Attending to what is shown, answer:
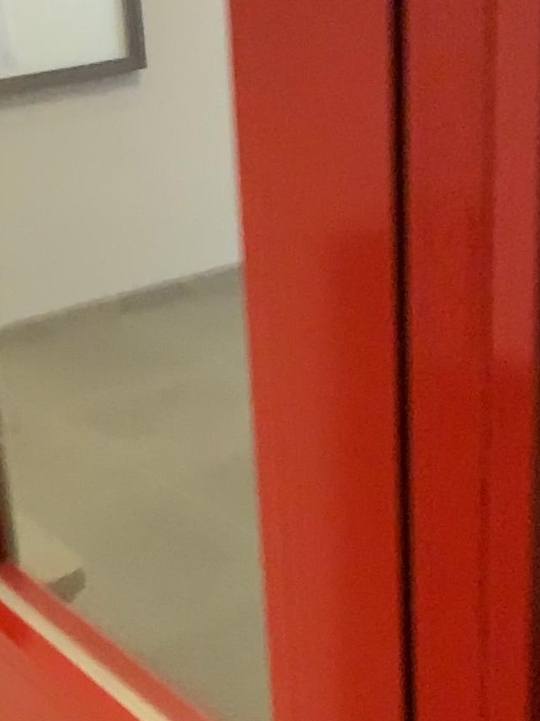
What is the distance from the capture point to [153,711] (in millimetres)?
783

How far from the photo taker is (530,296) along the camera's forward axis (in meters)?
0.44

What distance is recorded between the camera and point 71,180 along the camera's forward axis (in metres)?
1.28

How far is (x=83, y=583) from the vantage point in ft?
4.60

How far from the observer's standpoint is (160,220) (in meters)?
1.34

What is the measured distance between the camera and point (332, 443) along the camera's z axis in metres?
0.50

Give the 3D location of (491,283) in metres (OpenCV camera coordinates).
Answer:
(0.07, -0.02, 0.44)

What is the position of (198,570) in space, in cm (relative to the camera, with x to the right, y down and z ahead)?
(-8, 23, 146)

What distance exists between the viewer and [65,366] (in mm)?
1325

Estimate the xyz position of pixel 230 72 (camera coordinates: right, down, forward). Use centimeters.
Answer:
(-1, -10, 50)

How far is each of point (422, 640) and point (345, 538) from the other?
51 millimetres

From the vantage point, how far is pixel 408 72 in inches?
16.3

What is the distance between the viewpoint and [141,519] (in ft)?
4.66
